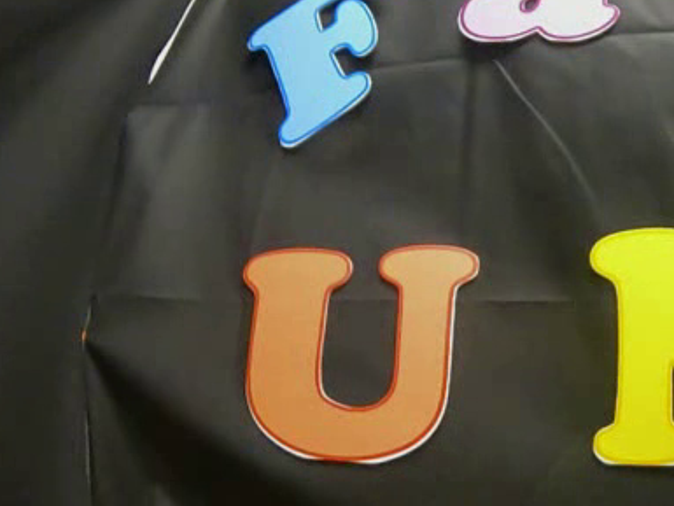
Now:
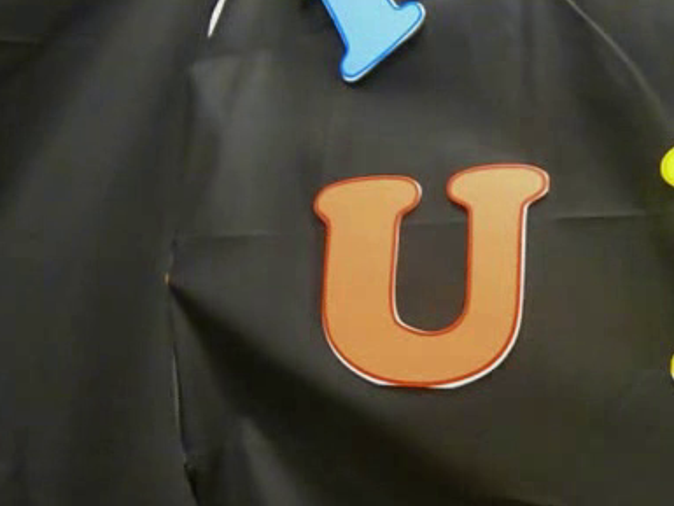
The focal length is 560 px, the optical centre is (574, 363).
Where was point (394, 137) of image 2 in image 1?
[328, 209]
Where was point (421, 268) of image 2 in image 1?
[348, 344]
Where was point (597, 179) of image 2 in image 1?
[527, 264]
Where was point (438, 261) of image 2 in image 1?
[366, 338]
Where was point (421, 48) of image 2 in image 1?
[362, 119]
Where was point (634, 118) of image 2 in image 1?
[567, 206]
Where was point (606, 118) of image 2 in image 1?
[539, 204]
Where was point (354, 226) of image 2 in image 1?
[282, 298]
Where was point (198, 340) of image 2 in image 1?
[115, 400]
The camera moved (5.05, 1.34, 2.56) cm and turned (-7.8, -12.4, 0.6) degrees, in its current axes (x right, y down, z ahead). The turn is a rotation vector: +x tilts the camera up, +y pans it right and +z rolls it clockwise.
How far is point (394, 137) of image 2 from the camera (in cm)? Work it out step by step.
Match in image 1: (328, 209)
Lens distortion: too large to triangulate
Estimated depth ≈ 58.9 cm
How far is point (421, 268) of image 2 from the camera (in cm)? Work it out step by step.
Match in image 1: (348, 344)
Lens distortion: too large to triangulate
Estimated depth ≈ 60.3 cm
